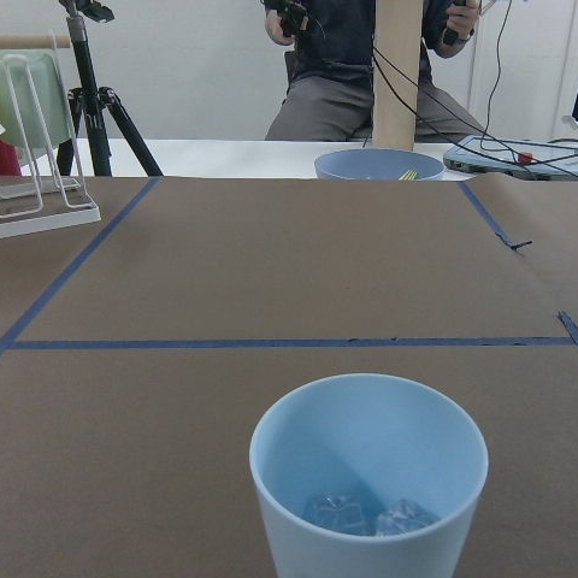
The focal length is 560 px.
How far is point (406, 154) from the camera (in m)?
0.924
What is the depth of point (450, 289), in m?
0.472
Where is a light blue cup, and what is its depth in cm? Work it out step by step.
Position in the image: (353, 163)
Opposite edges: (314, 164), (442, 164)
Size in the image = 442 − 314 = 128 px
Real size ≈ 19.7 cm
Distance = focal length × real size / size in the image = 560 × 19.7 / 128 = 86.2 cm
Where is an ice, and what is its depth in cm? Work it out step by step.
Position in the image: (406, 517)
Opposite edges: (375, 523), (427, 510)
Size in the image = √((427 − 375)² + (523 − 510)²) = 54 px
Real size ≈ 2.1 cm
Distance = focal length × real size / size in the image = 560 × 2.1 / 54 = 21.8 cm
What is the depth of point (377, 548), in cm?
15.3
